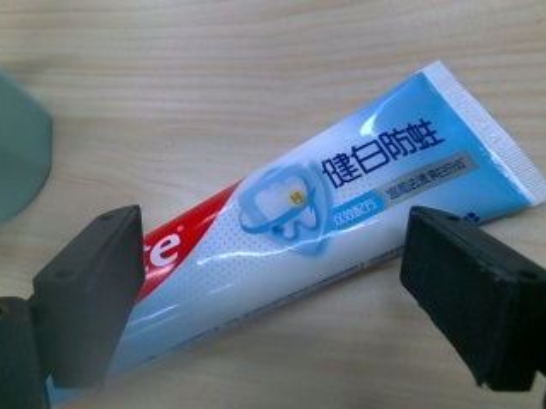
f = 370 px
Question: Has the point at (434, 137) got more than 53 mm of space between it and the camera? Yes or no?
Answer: Yes.

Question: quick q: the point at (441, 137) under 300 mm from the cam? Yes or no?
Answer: Yes.

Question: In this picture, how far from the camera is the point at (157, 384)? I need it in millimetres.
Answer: Approximately 133 mm.

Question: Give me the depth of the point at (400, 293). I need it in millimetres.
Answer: Approximately 128 mm.

